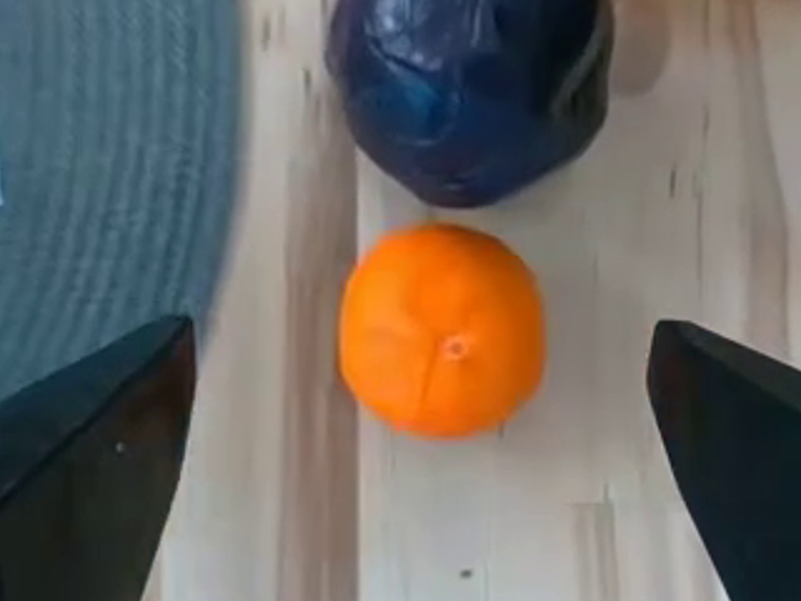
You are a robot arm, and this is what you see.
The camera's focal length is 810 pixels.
**Quick check: fingertips to the orange, along the approach axis, how far (inches)?**
1.6 inches

